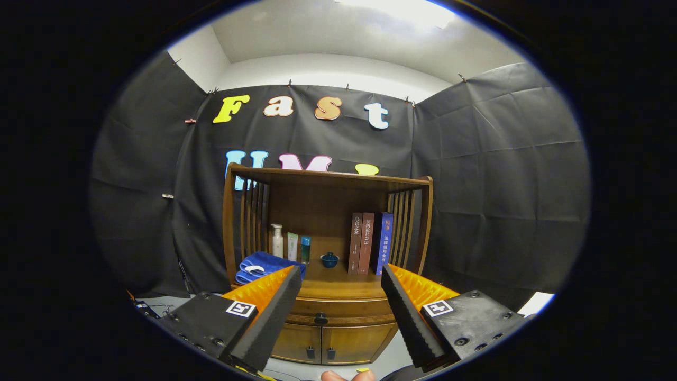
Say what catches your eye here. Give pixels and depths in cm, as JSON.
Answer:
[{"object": "countertop", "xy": [338, 283], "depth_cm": 50.3}, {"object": "small blue bowl", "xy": [329, 259], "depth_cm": 62.2}, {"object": "dark knob", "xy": [320, 318], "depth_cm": 36.2}, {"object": "folded blue towel", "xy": [259, 266], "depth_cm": 42.6}]

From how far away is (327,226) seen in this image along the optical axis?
740mm

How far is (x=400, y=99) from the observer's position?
128.2 centimetres

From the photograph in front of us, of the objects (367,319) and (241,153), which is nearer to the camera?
(367,319)

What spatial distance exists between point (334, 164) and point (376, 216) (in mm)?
591

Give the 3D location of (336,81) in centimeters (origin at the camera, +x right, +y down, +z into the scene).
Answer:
(-6.0, -120.4, 122.1)

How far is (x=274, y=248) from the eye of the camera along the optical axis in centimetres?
61.3

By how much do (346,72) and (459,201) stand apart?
1623mm

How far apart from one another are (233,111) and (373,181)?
1.314 meters

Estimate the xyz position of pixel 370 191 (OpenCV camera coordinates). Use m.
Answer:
(0.122, -0.030, 0.760)

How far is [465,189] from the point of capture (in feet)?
2.570

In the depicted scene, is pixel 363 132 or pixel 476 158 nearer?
pixel 476 158

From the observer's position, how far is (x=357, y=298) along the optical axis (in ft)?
1.330

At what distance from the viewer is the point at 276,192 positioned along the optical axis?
0.727 metres

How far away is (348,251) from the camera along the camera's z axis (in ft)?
2.418

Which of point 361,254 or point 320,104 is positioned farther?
point 320,104

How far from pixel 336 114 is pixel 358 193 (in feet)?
2.615

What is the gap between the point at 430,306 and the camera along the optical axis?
6.5cm
